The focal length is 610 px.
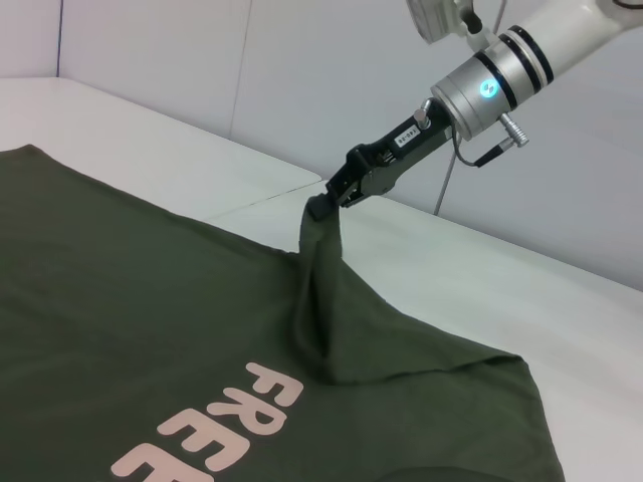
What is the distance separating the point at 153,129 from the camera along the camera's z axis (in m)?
0.97

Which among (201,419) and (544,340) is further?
(544,340)

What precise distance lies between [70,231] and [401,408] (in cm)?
35.2

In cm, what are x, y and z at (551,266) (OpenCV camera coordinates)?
(30.9, 2.8, 80.5)

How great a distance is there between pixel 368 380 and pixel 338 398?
0.123 ft

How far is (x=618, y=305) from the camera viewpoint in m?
0.73

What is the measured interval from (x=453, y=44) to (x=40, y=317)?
2.060ft

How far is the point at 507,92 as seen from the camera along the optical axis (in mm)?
496

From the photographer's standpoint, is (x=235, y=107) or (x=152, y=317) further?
(x=235, y=107)

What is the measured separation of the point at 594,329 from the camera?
2.141 feet

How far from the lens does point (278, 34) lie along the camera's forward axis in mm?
936

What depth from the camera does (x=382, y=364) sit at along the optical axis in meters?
0.49

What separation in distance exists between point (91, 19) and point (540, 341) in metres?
0.91

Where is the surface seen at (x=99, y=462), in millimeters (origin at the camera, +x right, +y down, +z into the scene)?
(-118, 120, 339)

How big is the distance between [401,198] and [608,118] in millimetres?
290

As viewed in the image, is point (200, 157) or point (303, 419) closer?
point (303, 419)

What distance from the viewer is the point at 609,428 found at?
48.6 cm

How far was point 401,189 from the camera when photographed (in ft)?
2.99

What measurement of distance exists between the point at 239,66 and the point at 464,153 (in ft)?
1.26

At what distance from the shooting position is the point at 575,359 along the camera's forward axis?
0.58m

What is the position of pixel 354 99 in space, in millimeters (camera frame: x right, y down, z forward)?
(59, -216, 911)

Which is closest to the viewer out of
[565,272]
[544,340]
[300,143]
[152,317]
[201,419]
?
[201,419]

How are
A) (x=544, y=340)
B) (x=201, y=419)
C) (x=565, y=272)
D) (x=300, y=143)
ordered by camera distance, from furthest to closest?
(x=300, y=143) → (x=565, y=272) → (x=544, y=340) → (x=201, y=419)
